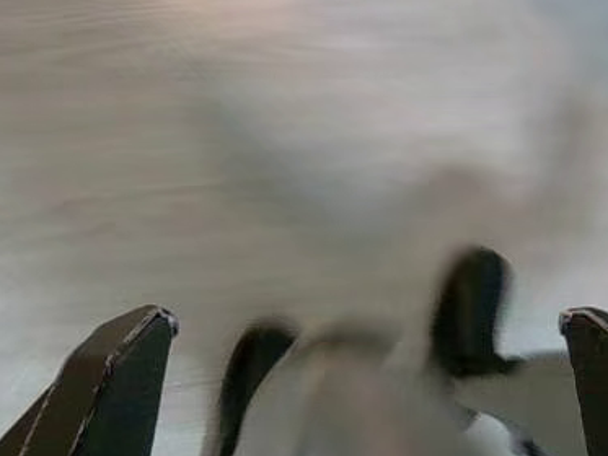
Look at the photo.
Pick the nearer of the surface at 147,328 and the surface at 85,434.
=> The surface at 85,434
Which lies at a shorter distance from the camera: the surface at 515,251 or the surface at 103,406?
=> The surface at 103,406
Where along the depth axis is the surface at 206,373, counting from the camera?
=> 59.7 centimetres
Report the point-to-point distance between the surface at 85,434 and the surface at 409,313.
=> 58.0 centimetres
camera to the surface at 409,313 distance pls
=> 63.9 centimetres
